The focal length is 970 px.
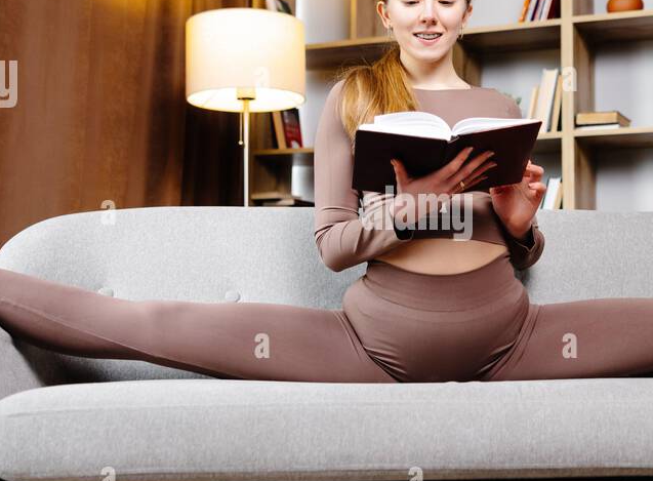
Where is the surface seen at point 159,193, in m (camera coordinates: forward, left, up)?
(3.21, 0.54, 0.15)

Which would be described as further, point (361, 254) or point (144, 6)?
point (144, 6)

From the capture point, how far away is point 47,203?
2719 millimetres

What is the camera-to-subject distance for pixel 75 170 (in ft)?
9.29

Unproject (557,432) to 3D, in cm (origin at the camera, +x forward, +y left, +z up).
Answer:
(119, -29, -24)

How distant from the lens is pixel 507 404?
3.97 feet

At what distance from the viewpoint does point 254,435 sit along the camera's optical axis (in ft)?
3.97

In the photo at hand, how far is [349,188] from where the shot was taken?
5.22 feet

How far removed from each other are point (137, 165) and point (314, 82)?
99 cm

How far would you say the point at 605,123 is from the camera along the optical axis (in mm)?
3071

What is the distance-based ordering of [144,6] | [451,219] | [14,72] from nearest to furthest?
1. [451,219]
2. [14,72]
3. [144,6]

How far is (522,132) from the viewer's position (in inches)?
49.0

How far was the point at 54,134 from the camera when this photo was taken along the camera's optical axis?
9.11ft

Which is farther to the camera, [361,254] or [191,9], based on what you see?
[191,9]

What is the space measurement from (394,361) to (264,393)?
26cm

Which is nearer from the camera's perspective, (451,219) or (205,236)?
(451,219)

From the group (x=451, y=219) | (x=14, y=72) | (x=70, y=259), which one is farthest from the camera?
(x=14, y=72)

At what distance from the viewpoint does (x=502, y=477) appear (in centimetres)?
121

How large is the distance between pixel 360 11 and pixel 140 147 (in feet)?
3.21

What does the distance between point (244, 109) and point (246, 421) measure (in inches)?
81.0

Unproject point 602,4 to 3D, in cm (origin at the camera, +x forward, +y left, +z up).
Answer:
(339, -98, 84)

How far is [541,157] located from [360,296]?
6.71ft

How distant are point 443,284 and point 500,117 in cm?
38
